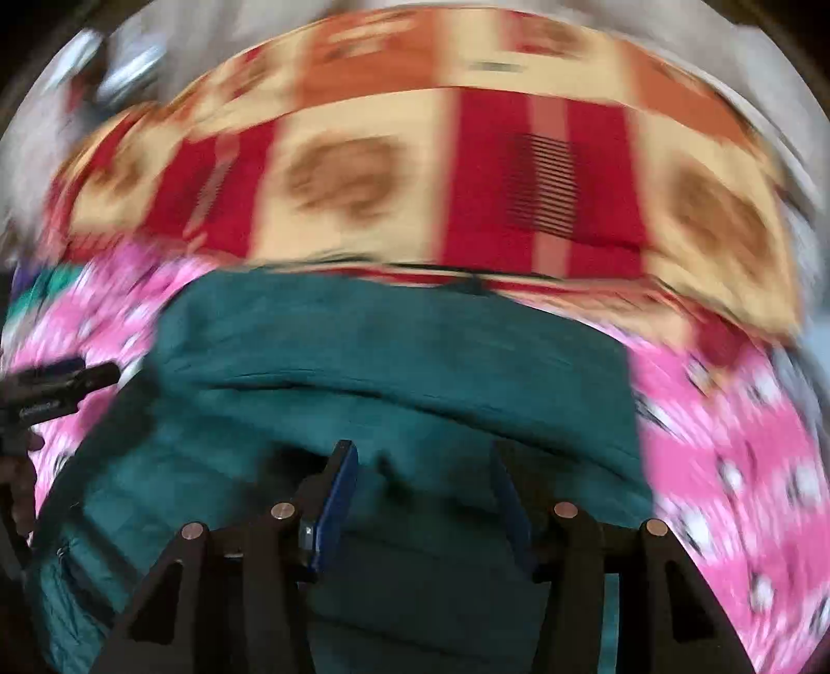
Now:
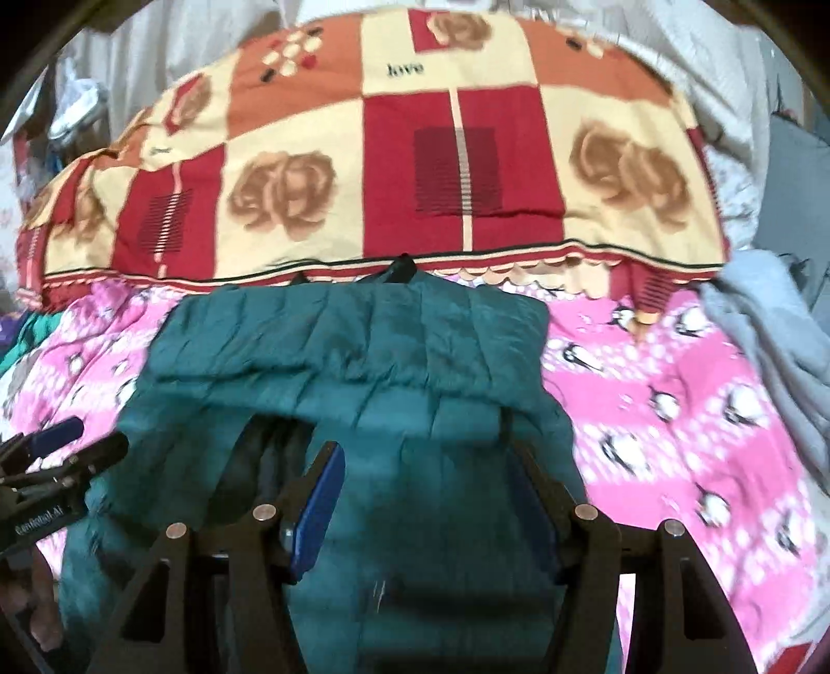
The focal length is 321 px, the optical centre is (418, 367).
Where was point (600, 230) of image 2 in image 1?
[683, 273]
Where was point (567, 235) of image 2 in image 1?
[650, 273]
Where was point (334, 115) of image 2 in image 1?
[414, 102]
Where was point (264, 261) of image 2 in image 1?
[315, 248]
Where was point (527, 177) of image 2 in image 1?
[616, 203]
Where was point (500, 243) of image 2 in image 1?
[580, 271]
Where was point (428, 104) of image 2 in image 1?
[518, 108]
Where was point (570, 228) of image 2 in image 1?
[653, 266]
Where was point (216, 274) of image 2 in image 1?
[259, 253]
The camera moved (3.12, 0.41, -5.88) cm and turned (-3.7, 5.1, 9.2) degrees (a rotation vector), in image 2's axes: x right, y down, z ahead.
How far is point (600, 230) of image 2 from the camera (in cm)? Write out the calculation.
Same point in image 1: (683, 273)
Lens distortion: too large to triangulate
Depth by eye ≈ 35.9 cm
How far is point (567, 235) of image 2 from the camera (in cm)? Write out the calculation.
Same point in image 1: (650, 273)
Lens distortion: too large to triangulate
Depth by eye ≈ 37.2 cm
